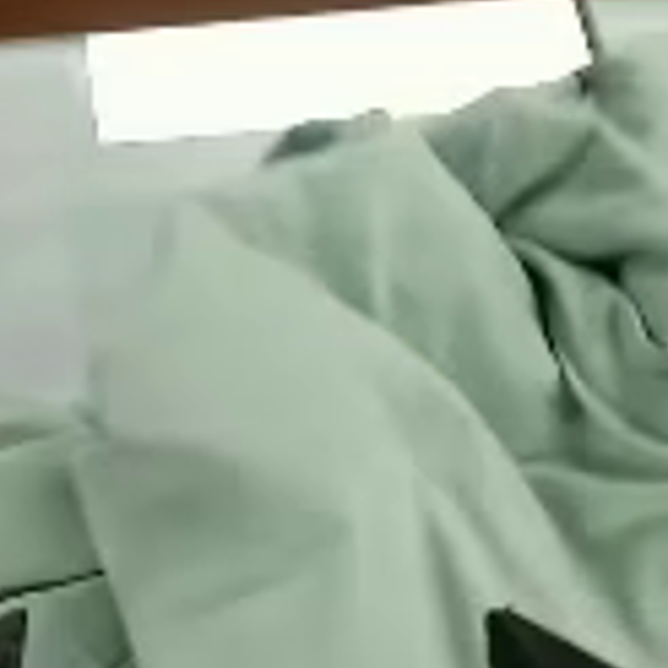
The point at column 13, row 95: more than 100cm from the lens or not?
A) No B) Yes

A) No

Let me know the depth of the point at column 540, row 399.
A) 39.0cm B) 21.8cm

A) 39.0cm

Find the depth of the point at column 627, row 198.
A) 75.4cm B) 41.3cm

B) 41.3cm

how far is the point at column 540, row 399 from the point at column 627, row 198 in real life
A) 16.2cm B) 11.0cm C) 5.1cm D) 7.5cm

D) 7.5cm

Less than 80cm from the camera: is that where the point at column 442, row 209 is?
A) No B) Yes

B) Yes

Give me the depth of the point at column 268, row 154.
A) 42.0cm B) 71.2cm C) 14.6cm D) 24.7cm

A) 42.0cm

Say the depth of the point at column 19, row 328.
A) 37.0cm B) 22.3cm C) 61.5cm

A) 37.0cm

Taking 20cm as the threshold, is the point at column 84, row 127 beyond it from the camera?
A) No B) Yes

B) Yes

